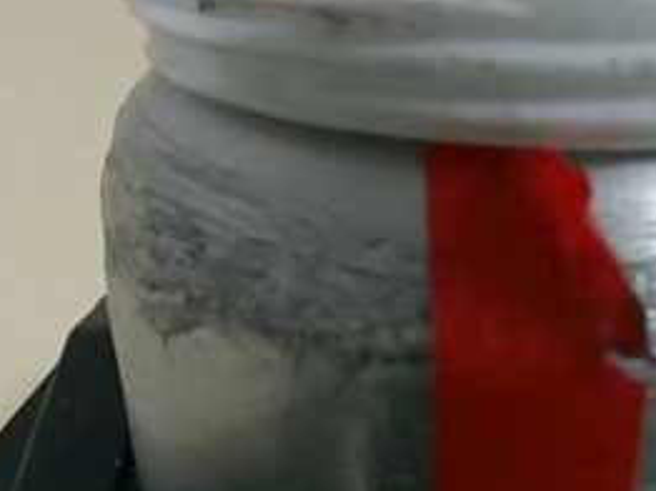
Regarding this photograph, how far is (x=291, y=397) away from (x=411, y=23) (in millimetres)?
21

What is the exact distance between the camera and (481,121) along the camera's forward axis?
53 mm

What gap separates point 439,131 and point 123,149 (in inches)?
0.80

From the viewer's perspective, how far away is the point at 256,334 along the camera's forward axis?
0.06 meters

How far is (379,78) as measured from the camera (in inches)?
2.07

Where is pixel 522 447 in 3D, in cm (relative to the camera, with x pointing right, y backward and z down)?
(1.1, -5.4, 1.1)

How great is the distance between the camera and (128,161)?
0.198ft

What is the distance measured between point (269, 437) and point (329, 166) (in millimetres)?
16

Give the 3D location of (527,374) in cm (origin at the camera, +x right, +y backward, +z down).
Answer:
(1.1, -5.4, 0.7)

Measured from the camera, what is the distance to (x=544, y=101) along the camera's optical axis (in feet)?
0.17

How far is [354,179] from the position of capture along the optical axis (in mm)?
54

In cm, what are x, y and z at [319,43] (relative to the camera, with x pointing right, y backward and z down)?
(0.0, -5.3, -1.1)

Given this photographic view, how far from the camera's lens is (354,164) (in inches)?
2.15

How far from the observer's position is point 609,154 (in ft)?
0.18

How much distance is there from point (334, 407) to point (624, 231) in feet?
0.06

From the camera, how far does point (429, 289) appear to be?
5.4 cm

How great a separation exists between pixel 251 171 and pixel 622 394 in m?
0.02
